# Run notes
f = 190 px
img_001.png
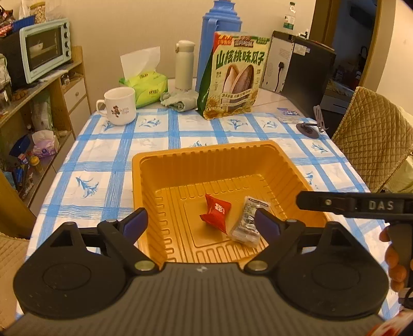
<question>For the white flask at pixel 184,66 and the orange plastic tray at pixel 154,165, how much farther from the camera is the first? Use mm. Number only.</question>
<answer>316</answer>
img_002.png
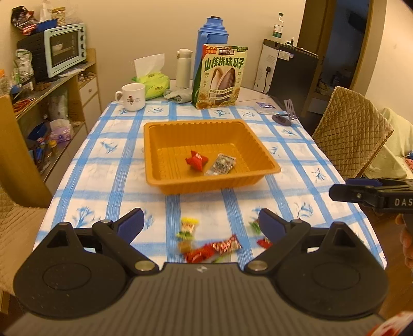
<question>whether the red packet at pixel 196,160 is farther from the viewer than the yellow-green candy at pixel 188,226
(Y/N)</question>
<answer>Y</answer>
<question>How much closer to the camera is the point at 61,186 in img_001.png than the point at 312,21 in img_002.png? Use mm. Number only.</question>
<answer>1513</answer>
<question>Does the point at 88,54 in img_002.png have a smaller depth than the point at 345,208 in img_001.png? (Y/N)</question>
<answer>N</answer>
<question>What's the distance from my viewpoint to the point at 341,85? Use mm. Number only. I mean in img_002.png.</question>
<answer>3351</answer>
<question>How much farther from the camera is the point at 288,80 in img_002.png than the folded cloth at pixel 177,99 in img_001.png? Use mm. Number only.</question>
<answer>505</answer>
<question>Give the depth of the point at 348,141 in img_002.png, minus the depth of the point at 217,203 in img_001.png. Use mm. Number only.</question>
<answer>502</answer>
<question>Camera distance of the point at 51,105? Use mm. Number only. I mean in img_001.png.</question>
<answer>818</answer>
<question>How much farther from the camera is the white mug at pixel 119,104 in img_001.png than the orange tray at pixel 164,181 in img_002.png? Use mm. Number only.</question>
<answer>104</answer>
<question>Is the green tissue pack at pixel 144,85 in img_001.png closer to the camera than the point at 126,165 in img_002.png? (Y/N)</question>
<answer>N</answer>
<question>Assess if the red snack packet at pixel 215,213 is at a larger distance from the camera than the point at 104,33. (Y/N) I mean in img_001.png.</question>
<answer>N</answer>
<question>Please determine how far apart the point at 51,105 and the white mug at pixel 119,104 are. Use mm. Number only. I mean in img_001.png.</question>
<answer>785</answer>
